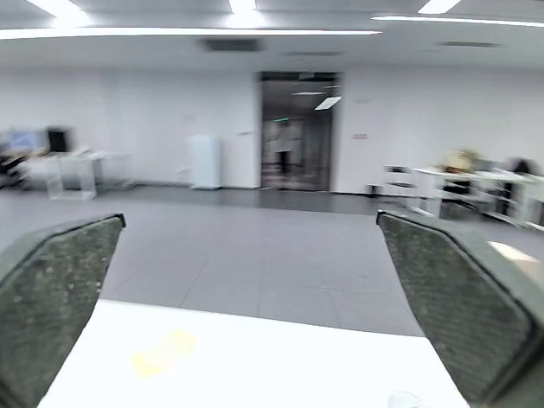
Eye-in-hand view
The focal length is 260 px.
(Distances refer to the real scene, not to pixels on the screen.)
Between pixel 7,284 and pixel 16,334, what's the distance? Reply in plain English.

Estimated: 1.4 cm.

From pixel 56,347, how far is pixel 430,225? Reply in plain English.

My estimate is 11.3 cm.

Judging from the image, how far is pixel 477,383 from pixel 92,232? Reply in plain English.

Around 11.8 cm, point to point.

